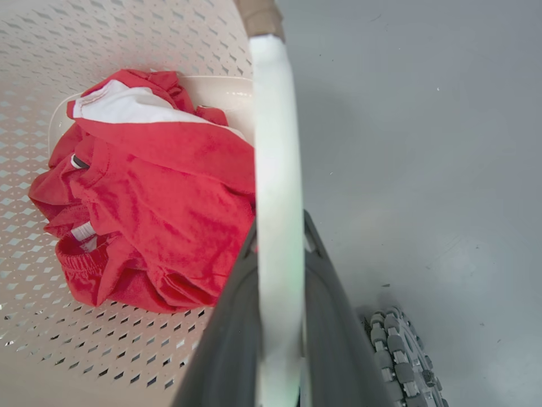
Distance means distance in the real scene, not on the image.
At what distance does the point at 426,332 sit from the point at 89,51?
0.398 meters

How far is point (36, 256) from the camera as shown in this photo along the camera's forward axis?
0.274 m

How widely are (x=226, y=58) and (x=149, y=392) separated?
250mm

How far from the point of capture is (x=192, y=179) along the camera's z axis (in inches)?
8.11

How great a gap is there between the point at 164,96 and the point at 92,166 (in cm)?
8.7

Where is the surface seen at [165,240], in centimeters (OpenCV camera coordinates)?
(-8.4, 2.9, 22.3)

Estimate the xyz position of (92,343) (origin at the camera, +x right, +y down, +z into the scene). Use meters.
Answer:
(-0.145, 0.113, 0.224)

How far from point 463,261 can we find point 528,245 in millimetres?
62

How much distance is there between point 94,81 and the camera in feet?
0.853

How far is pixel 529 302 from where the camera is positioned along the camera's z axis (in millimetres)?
246

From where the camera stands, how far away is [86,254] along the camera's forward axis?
0.873 feet

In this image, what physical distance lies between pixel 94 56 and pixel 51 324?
23.2 centimetres

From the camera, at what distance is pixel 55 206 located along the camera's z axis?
10.76 inches

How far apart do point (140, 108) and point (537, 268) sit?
36.8cm

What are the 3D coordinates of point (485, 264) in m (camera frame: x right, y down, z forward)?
(0.197, 0.056, 0.247)

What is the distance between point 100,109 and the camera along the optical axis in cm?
20.8

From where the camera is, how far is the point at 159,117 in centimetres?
19.8

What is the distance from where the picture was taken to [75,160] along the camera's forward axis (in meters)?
0.250
